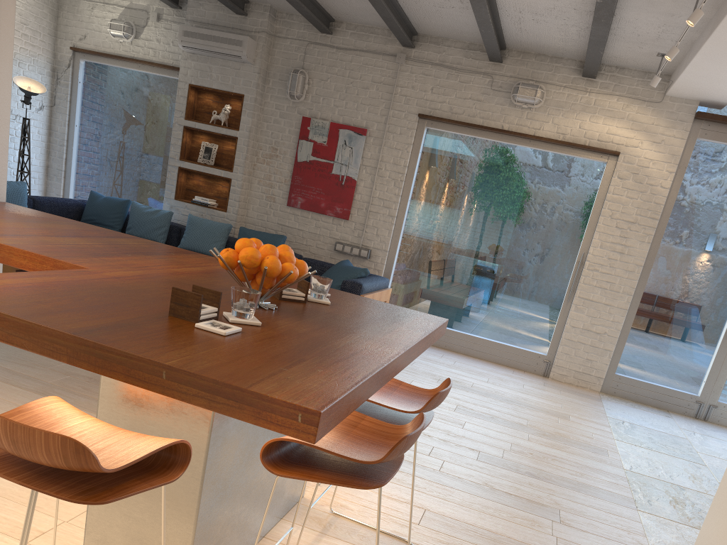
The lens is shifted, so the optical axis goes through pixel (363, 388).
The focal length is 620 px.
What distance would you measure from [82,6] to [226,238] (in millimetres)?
3340

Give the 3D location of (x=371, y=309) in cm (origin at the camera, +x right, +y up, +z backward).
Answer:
(3, 33, -261)

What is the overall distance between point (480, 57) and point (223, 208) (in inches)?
126

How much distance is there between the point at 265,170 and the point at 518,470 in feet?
15.8

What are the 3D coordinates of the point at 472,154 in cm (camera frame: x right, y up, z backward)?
(113, 242, -641)

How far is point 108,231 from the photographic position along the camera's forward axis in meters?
3.14

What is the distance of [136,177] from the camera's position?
7.55 meters

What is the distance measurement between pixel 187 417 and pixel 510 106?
18.3 ft

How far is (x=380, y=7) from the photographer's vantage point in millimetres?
5199

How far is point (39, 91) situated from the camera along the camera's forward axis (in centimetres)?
679

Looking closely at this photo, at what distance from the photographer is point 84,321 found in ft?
4.94

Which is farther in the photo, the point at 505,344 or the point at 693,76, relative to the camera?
the point at 505,344

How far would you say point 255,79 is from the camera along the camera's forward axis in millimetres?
6600

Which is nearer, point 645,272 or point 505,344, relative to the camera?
point 645,272

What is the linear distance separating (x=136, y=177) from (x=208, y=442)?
22.4 feet

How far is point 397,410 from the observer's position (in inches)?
85.9

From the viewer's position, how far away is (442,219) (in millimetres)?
6633

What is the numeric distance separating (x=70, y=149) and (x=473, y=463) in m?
6.72

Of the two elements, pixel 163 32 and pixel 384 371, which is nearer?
pixel 384 371

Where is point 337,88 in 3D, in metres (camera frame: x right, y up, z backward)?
(-0.27, 3.17, -6.55)

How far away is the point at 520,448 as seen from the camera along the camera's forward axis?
4185 millimetres

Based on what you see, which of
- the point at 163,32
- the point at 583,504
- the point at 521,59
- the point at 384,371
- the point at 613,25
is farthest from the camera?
the point at 163,32

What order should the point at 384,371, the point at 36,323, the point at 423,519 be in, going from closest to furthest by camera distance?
the point at 36,323 < the point at 384,371 < the point at 423,519
